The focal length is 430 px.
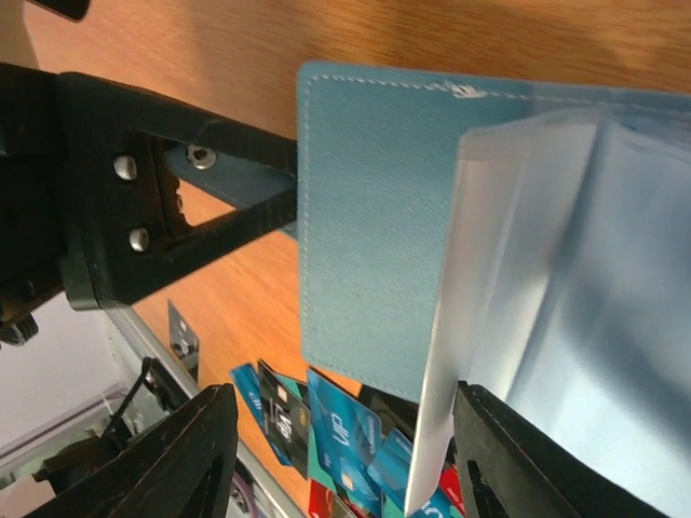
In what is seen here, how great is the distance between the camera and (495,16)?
3.96 inches

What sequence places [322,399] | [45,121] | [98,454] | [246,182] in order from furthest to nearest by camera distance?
[98,454] → [322,399] → [246,182] → [45,121]

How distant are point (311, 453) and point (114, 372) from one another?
24.09 inches

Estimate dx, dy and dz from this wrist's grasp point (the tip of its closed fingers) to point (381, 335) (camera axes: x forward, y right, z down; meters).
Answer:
(0.033, 0.011, -0.010)

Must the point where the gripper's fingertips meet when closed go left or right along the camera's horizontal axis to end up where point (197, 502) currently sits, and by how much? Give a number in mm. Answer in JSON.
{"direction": "left", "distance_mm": 28}

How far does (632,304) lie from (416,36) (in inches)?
3.46

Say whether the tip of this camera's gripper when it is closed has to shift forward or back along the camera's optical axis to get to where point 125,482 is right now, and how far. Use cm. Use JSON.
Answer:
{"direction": "back", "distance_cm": 3.9}

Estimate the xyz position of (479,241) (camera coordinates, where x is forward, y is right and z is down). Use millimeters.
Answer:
(81, 26, -3)

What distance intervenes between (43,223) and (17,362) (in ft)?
2.152

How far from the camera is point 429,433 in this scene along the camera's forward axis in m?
0.101

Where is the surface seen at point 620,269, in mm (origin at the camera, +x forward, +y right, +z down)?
(95, 62, 3)

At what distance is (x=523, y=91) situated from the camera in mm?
85

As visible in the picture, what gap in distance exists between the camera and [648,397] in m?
0.101

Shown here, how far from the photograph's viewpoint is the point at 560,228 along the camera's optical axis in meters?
0.098

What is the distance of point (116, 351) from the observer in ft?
2.234

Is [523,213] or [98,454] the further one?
[98,454]

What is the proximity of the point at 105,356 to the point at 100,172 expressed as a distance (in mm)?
718

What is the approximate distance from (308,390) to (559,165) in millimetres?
198

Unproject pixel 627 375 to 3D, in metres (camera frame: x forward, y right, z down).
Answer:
(0.102, 0.069, 0.029)

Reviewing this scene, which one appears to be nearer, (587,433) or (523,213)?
(523,213)

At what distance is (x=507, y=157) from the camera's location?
7.4 cm

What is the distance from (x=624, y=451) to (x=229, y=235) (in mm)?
127

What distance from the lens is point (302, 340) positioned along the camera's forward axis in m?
0.151

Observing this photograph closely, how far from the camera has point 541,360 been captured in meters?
0.118

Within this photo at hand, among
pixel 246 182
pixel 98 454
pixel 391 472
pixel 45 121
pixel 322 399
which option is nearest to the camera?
pixel 45 121

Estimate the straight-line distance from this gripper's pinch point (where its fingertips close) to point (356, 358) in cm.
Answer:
4.4

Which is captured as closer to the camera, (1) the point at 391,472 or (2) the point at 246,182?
(2) the point at 246,182
